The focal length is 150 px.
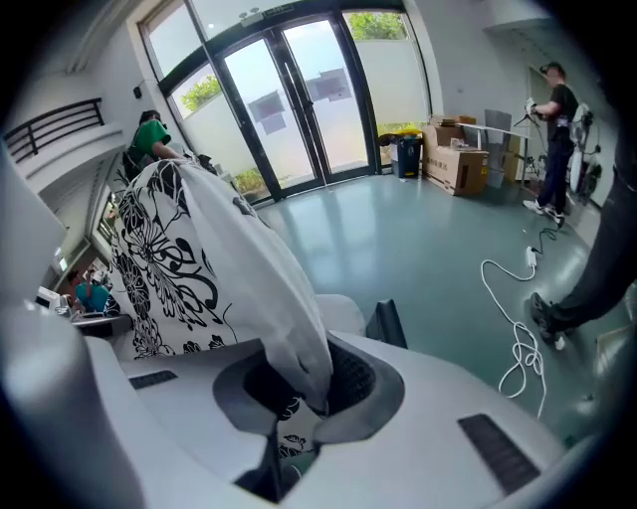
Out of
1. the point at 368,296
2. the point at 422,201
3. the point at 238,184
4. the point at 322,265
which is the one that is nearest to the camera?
the point at 368,296

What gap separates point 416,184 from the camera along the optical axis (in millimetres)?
1473

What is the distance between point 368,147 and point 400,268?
1.732m

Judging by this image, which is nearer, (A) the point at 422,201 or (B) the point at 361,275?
(B) the point at 361,275

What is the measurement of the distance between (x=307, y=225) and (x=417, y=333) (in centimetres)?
125.8

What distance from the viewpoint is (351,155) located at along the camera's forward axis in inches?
70.19

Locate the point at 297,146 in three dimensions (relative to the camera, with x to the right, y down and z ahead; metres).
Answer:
(-0.241, -1.419, 1.709)

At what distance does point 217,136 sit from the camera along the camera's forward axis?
150.5 centimetres

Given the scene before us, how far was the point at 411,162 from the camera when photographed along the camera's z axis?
1.514 metres

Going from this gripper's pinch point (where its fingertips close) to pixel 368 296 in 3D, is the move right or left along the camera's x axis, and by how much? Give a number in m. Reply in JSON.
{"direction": "right", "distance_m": 0.306}

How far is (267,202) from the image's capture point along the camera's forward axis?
219.5cm

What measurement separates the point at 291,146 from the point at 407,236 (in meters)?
1.775

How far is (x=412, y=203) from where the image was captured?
4.108 feet

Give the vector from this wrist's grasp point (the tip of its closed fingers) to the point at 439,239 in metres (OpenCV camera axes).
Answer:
(0.897, -0.166, 0.790)

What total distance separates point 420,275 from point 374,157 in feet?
5.793

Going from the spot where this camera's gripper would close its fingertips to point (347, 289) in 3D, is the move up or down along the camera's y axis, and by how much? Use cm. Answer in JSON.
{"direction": "down", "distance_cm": 15.7}

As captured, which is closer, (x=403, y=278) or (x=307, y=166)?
(x=403, y=278)

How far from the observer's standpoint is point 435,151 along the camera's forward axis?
117.2 centimetres

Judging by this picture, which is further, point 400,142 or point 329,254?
point 400,142

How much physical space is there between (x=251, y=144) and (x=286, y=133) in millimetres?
484

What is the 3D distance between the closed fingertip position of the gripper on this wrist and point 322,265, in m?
0.950

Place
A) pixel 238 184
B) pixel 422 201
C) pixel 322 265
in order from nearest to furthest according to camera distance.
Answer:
pixel 322 265 < pixel 422 201 < pixel 238 184

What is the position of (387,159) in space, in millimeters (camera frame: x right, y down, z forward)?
(998, -1320, 1754)

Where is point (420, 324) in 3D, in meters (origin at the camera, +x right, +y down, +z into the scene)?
(0.515, 0.344, 0.609)

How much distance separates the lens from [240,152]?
169.8cm

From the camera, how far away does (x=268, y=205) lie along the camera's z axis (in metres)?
2.191

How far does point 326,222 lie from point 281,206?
91.8 centimetres
